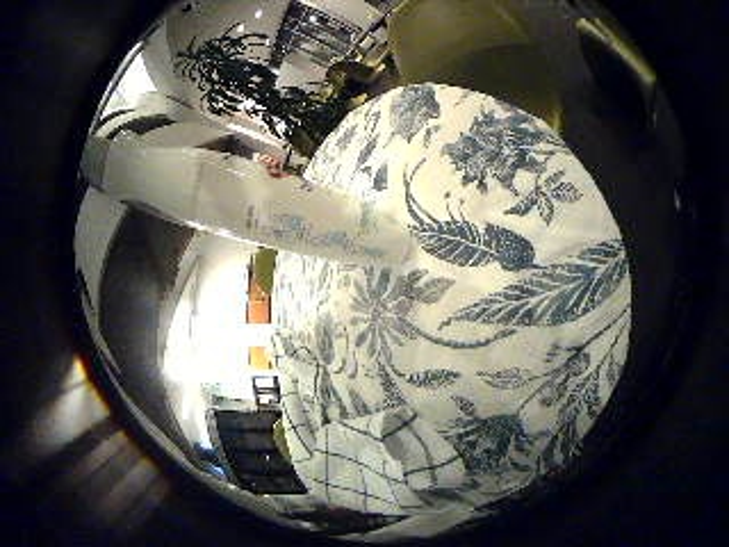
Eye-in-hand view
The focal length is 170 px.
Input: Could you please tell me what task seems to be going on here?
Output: The task isn't certain from this one photo, but it may involve handling a piece of cloth on the patterned surface.
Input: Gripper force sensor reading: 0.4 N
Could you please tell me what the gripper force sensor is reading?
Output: The gripper force sensor is reading 0.4 N.
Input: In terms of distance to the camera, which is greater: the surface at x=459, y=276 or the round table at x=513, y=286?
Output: The surface at x=459, y=276.
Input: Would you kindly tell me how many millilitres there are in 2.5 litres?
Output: There are 2,500 millilitres in 2.5 litres.
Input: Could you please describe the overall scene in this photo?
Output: This is a strongly curved, fisheye-style view of an indoor room, with a pale surface covered in a dark blue-grey leaf and flower pattern filling much of the view. A white cloth with dark grid lines lies near the bottom, and a leafy dark plant is visible near the top. Bright light comes in on the left, and a pale translucent strip stretches across the view from that side.
